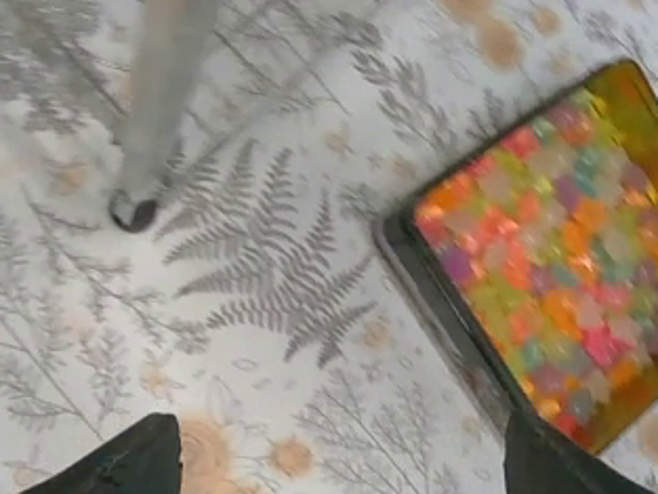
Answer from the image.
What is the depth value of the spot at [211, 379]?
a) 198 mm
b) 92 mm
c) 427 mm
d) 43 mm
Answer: c
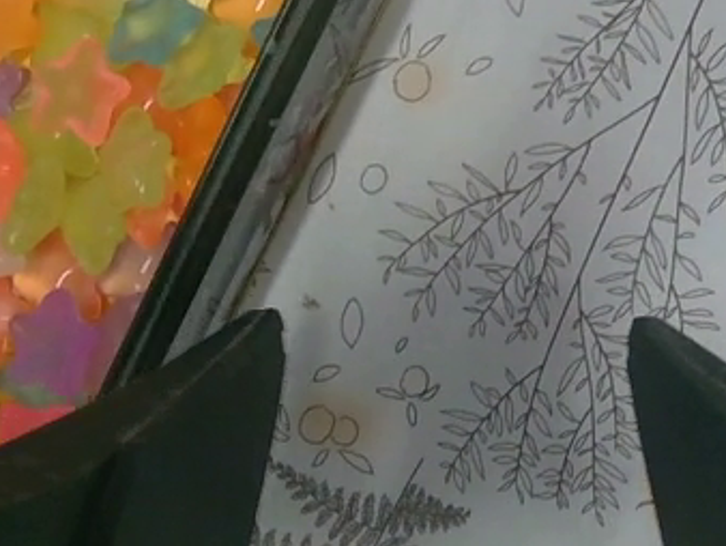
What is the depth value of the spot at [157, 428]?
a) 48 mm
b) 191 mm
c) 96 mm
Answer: c
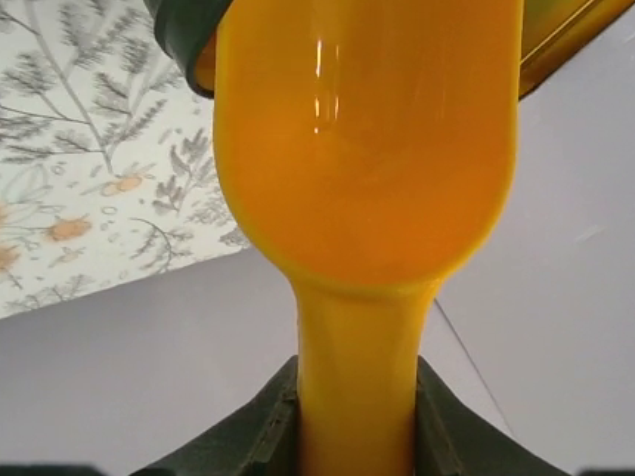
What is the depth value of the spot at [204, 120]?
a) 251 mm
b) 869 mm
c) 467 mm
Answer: a
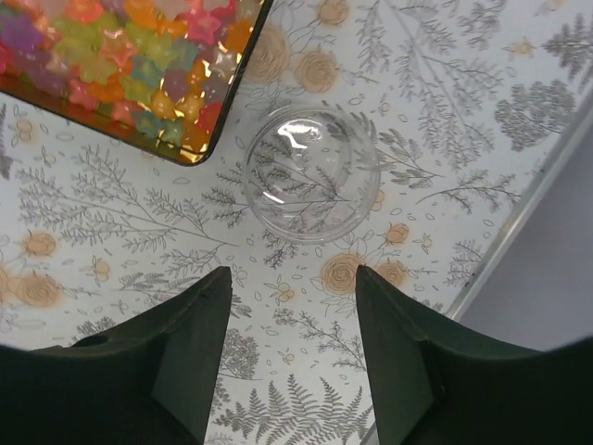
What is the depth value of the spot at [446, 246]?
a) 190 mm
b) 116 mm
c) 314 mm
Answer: c
